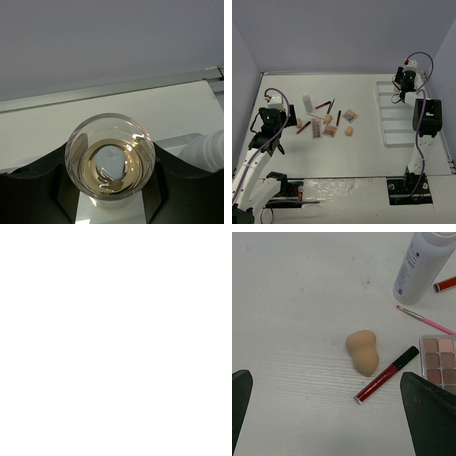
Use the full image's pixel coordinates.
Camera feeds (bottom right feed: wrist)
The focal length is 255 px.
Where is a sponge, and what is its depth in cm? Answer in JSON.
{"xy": [362, 352], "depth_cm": 31.2}
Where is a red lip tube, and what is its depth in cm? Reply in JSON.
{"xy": [386, 375], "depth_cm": 32.2}
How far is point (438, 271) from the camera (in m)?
0.28
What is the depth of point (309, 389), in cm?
33.2
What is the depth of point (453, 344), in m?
0.34
